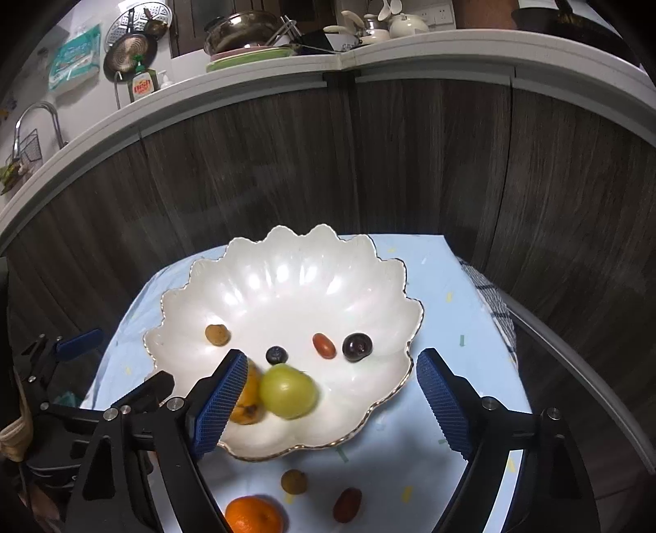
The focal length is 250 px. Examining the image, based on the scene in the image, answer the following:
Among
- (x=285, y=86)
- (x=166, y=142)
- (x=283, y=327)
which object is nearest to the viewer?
(x=283, y=327)

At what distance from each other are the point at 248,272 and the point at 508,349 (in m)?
0.34

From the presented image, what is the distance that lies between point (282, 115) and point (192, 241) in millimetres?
327

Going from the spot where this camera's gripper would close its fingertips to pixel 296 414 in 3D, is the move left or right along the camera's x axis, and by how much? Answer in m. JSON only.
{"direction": "left", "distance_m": 0.031}

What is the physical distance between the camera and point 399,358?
0.626ft

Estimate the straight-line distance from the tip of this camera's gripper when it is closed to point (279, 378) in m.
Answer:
0.08

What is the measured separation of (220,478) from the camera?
6.41 inches

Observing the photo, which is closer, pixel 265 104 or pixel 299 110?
pixel 265 104

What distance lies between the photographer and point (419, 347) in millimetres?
250

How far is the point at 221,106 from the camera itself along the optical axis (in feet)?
1.17

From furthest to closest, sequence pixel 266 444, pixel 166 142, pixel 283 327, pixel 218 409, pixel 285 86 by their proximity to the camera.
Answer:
1. pixel 285 86
2. pixel 166 142
3. pixel 283 327
4. pixel 266 444
5. pixel 218 409

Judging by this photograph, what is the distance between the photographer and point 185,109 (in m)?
0.33

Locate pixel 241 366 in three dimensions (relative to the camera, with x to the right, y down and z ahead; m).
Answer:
(-0.041, 0.038, 0.104)

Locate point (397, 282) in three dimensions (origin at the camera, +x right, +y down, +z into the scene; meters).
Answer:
(0.065, 0.001, 0.246)

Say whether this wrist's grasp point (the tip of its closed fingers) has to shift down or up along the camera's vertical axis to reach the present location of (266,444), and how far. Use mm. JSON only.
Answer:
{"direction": "down", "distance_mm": 88}

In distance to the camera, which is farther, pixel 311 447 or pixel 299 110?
pixel 299 110

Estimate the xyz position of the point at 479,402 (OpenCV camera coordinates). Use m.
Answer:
(0.050, 0.041, 0.069)

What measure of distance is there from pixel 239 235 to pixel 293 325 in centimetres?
33.1

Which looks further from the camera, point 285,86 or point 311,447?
point 285,86

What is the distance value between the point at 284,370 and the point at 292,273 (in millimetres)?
165

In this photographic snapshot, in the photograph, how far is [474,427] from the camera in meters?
0.06

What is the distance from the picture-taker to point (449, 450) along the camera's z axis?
0.16 meters

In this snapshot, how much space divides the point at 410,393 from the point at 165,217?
519 mm

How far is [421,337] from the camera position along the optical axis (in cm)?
25.8

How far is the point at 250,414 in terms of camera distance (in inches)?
7.22

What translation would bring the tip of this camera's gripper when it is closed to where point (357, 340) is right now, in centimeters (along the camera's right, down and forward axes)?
(2.3, 1.8, 10.4)

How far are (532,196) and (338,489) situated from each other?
38.5cm
